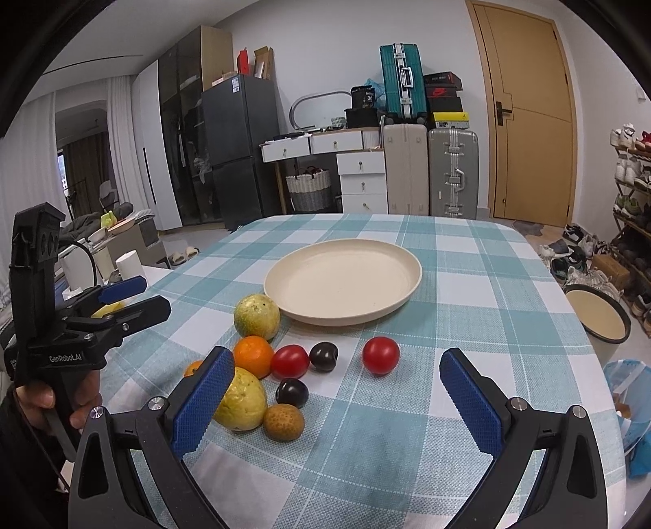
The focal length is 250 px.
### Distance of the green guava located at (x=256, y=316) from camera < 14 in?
yep

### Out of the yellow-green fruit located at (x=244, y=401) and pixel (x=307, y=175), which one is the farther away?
Pixel (x=307, y=175) lies farther out.

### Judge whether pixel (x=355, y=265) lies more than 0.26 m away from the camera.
yep

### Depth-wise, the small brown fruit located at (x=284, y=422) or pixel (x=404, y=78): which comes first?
The small brown fruit located at (x=284, y=422) is closer to the camera.

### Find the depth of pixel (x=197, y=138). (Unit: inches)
73 in.

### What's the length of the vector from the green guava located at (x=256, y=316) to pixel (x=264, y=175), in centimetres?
Roughly 194 cm.

